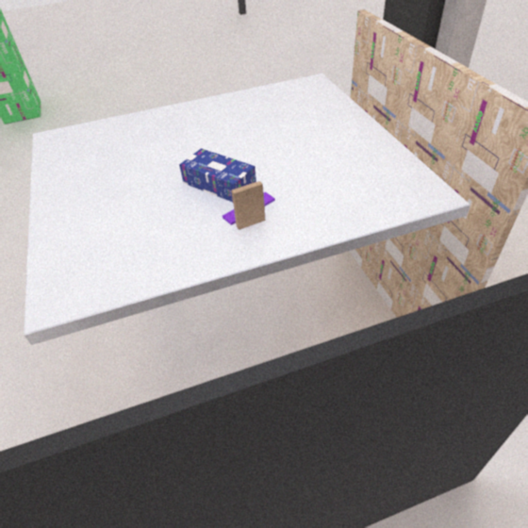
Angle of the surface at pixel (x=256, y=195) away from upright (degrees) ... 0 degrees
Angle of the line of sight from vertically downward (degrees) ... 44 degrees
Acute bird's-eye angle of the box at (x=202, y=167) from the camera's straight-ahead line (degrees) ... 53 degrees
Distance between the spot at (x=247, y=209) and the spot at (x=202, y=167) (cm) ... 15.7 centimetres
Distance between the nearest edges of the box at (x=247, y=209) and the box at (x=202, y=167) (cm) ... 6.1 centimetres
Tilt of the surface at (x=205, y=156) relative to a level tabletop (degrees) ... 0 degrees
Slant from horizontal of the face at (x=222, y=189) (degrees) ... 90 degrees
